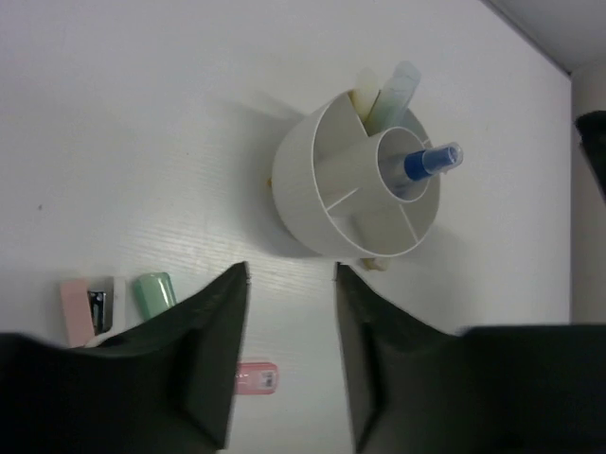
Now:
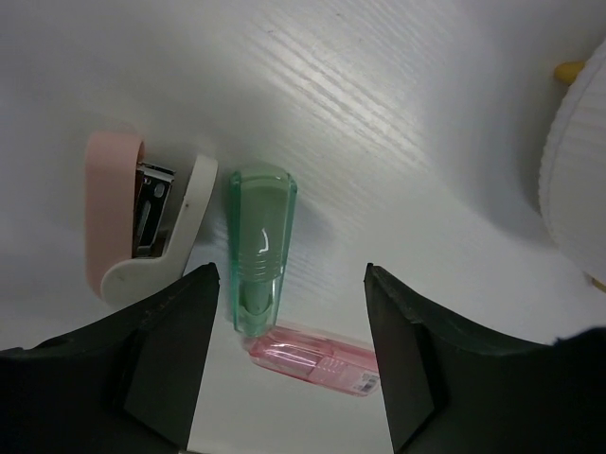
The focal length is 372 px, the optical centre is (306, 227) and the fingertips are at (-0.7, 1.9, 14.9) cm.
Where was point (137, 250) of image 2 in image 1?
[97, 331]
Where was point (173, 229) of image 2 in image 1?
[112, 311]
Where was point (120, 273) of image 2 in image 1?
[91, 346]
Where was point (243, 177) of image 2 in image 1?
[141, 280]
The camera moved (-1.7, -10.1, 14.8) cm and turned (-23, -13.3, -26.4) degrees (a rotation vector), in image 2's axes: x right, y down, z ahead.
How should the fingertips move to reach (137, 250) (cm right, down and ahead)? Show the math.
Match in image 1: (97, 331)
Lens distortion: small
Without the rotation = (97, 331) rotated by (23, 13.3, 26.4) degrees = (206, 104)
Parallax in y = 104 − 250 = -146 px
Pixels from centre = 104 − 227 = -123 px
Depth = (focal length × move down − pixels from centre × move ahead) ÷ parallax = (372 × (-10.1) − (-123) × 14.8) ÷ (-146) = (-3757.2 − (-1820.4)) ÷ (-146) = -1936.8 ÷ (-146) = 13.3 cm
Right of the camera = (x − centre x) × depth ÷ focal length = (137 − 306) × 13.3 ÷ 372 = -6.0 cm
Down from the camera = (y − centre y) × depth ÷ focal length = (250 − 227) × 13.3 ÷ 372 = 0.8 cm
From the fingertips = (right, down, depth) − fingertips = (-6.0, 0.8, 13.3) − (-0.7, 1.9, 14.9) = (-5.3, -1.1, -1.6) cm
Is that point where the fingertips would close? no
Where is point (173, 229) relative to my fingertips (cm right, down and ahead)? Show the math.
Match in image 1: (112, 311)
Lens distortion: small
Without the rotation = (112, 311) rotated by (23, 13.3, 26.4) degrees = (223, 92)
Parallax in y = 92 − 229 = -137 px
Pixels from centre = 92 − 227 = -135 px
Depth = (focal length × move down − pixels from centre × move ahead) ÷ parallax = (372 × (-10.1) − (-135) × 14.8) ÷ (-137) = (-3757.2 − (-1998)) ÷ (-137) = -1759.2 ÷ (-137) = 12.8 cm
Right of the camera = (x − centre x) × depth ÷ focal length = (173 − 306) × 12.8 ÷ 372 = -4.6 cm
Down from the camera = (y − centre y) × depth ÷ focal length = (229 − 227) × 12.8 ÷ 372 = 0.1 cm
From the fingertips = (right, down, depth) − fingertips = (-4.6, 0.1, 12.8) − (-0.7, 1.9, 14.9) = (-3.9, -1.8, -2.1) cm
Is that point where the fingertips would close? no
